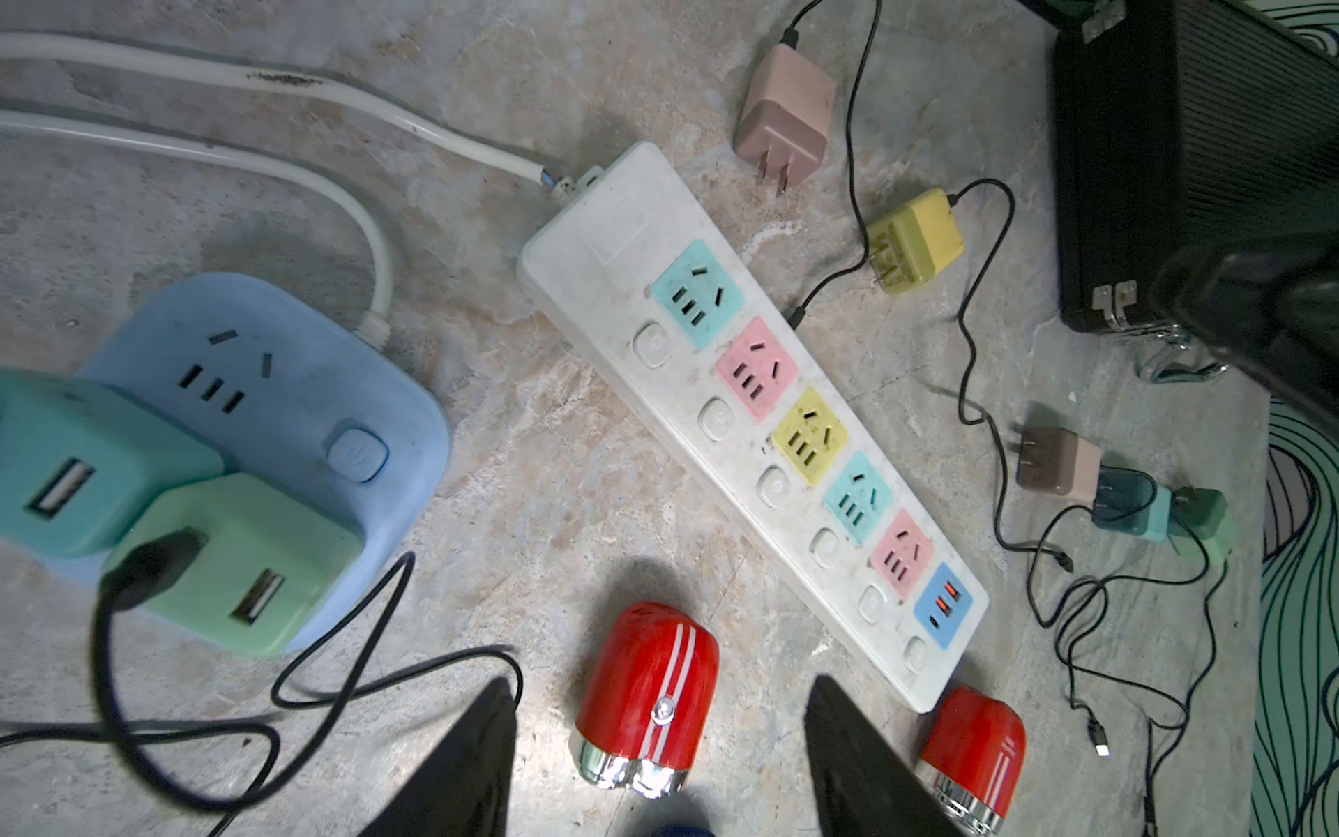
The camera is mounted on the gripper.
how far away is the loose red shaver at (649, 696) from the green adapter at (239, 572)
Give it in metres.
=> 0.147
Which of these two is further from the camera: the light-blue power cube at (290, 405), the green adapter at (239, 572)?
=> light-blue power cube
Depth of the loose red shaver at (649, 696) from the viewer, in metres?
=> 0.196
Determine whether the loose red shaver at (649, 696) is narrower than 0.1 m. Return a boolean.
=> True
